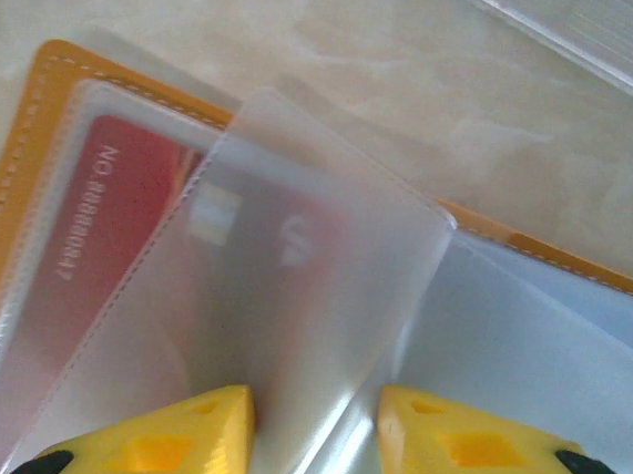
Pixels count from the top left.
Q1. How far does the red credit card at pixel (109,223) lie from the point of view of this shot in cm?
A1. About 8.6 cm from the camera.

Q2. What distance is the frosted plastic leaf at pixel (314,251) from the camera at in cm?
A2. About 8.5 cm from the camera.

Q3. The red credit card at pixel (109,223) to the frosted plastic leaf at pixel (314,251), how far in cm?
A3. Around 4.1 cm.

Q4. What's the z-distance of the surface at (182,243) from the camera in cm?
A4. Somewhere near 8.7 cm.

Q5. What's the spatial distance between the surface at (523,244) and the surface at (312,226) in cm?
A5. I get 4.7 cm.

